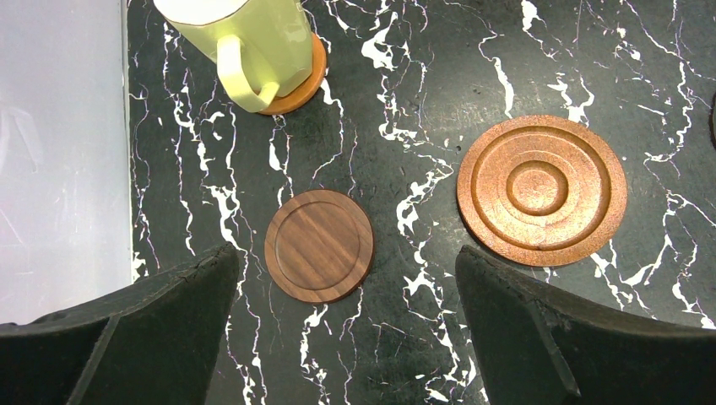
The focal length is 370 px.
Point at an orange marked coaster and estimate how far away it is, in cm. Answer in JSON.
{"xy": [540, 177], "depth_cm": 25.8}
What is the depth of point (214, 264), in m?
0.124
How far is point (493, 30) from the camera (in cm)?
29.8
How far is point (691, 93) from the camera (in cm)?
25.3
